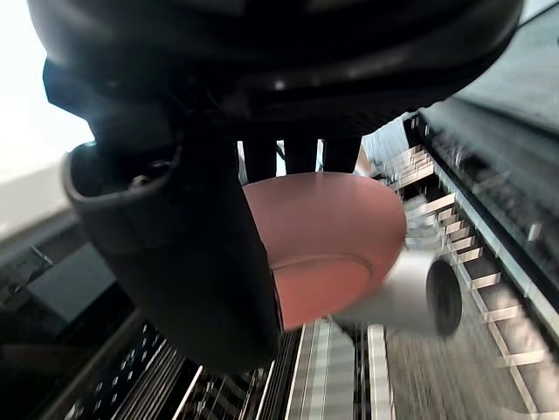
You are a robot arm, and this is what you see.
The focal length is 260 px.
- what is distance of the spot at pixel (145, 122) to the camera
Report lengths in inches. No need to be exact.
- Roughly 2 in from the viewpoint.
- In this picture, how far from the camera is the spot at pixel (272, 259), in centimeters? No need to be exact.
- It's roughly 12 cm from the lens.
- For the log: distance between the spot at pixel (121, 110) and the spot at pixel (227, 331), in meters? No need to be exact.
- Around 0.06 m.
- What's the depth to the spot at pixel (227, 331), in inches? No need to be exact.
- It's about 3 in away.
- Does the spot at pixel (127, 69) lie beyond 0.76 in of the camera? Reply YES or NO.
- YES
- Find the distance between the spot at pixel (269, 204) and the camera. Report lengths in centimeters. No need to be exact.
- About 11 cm.
